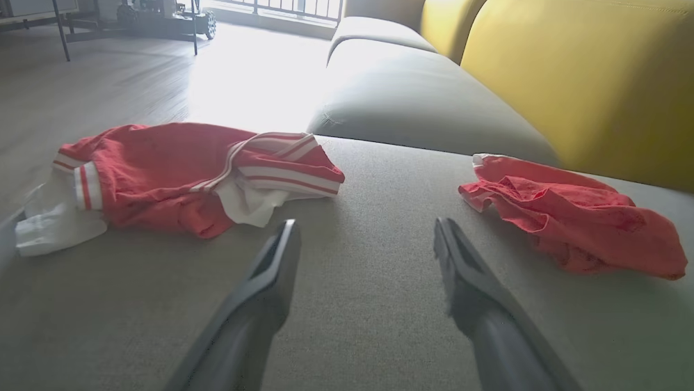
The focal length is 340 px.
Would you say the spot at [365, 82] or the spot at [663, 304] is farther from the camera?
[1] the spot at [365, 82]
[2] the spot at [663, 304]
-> 1
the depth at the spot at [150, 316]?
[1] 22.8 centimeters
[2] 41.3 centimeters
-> 1
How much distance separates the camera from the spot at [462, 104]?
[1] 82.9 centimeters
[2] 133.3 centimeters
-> 1
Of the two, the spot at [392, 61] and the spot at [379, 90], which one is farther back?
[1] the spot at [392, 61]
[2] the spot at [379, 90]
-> 1
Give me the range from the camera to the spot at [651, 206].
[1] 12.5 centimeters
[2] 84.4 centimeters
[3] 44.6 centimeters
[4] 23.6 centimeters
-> 3
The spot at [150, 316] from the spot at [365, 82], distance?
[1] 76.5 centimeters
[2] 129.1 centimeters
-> 1
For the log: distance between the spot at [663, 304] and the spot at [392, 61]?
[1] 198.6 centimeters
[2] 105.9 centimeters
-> 2
